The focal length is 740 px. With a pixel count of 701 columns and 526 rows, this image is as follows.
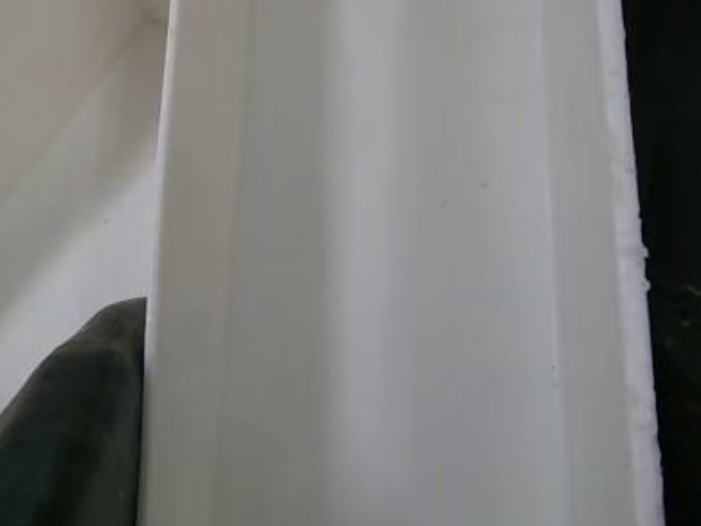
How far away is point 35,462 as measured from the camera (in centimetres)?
6.2

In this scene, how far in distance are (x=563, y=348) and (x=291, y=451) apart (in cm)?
4.1

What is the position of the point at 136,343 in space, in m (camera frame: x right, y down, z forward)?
(-0.024, 0.009, 0.080)

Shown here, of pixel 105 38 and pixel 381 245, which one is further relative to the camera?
pixel 105 38

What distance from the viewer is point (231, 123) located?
0.123m

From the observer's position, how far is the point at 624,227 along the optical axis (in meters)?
0.076

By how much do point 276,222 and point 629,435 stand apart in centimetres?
6.7

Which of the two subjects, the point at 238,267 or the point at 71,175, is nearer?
the point at 238,267

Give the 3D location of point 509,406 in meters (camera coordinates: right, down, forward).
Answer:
(0.022, 0.020, 0.102)

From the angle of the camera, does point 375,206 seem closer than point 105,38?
Yes

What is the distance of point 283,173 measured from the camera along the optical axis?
0.408 ft

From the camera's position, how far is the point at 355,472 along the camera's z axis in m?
0.103

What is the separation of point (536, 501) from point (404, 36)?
8.1 centimetres

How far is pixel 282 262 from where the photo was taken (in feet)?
0.387

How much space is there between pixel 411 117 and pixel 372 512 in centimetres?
6.4

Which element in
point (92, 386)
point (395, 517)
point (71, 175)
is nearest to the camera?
point (92, 386)

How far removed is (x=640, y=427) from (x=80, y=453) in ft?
0.175

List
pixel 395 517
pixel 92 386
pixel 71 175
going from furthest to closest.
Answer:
pixel 71 175, pixel 395 517, pixel 92 386

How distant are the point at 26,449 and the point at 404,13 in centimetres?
10.0

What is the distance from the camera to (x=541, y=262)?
109 mm

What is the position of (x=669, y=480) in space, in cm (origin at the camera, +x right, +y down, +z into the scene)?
(3.1, 2.1, 7.1)

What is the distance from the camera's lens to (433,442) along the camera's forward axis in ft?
0.337

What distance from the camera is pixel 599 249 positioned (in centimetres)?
8.4
